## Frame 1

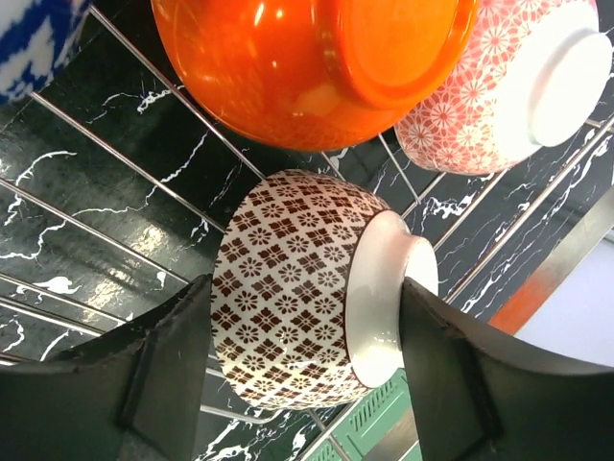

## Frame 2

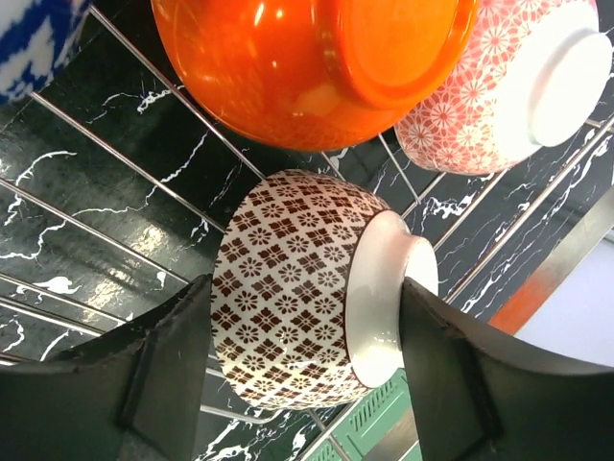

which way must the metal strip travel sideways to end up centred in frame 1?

right

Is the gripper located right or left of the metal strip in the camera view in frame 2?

right

